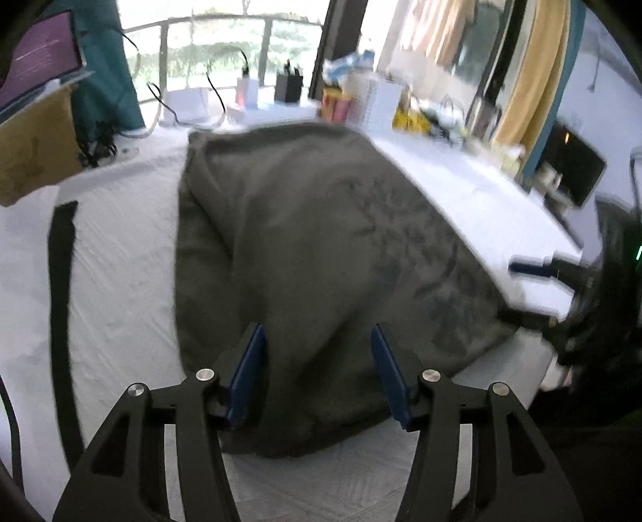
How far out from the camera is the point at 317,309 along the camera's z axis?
0.133 metres

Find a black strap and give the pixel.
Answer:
[60,301]

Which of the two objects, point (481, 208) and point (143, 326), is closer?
point (143, 326)

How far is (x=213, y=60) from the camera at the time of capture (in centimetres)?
123.3

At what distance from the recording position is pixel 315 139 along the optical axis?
0.985ft

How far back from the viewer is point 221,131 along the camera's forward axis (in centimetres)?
32.8

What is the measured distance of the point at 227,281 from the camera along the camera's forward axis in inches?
5.88

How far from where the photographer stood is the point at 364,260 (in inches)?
6.62

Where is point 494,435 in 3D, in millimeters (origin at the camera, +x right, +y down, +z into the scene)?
(49, 48, 43)

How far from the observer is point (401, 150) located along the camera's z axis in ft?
1.296

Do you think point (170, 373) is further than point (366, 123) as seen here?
No

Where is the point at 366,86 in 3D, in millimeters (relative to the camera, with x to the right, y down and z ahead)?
(92, -332, 375)

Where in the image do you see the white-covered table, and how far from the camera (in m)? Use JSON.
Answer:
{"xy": [120, 281], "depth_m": 0.136}

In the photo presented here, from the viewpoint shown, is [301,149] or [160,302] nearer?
[160,302]

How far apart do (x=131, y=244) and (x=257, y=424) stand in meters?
0.164

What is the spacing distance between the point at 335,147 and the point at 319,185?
4.32 inches

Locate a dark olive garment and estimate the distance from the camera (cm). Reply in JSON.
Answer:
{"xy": [304, 249], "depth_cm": 16.1}

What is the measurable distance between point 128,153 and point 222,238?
0.825 feet

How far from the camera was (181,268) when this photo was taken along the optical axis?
0.493ft

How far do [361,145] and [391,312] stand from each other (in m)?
0.261
